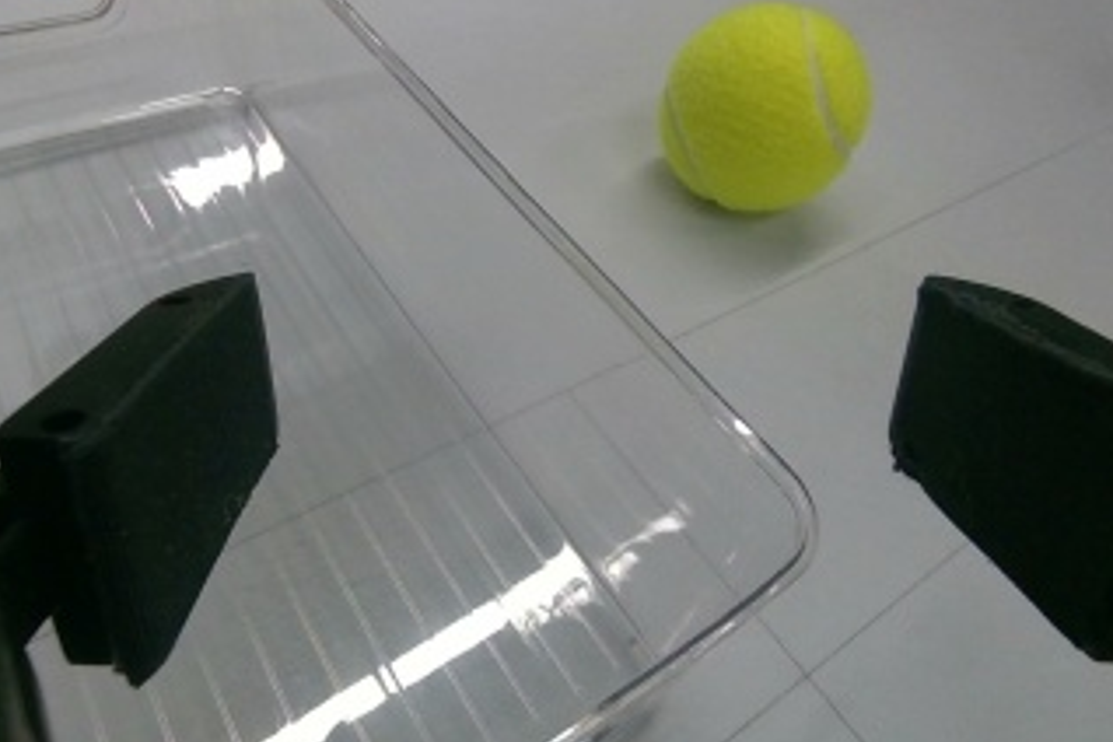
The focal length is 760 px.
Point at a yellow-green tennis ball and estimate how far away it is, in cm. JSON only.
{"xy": [764, 110], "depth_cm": 22.6}
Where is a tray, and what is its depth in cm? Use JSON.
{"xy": [526, 519], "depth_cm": 18.3}
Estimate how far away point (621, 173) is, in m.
0.28
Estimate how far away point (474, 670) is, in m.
0.16
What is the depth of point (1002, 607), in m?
0.18
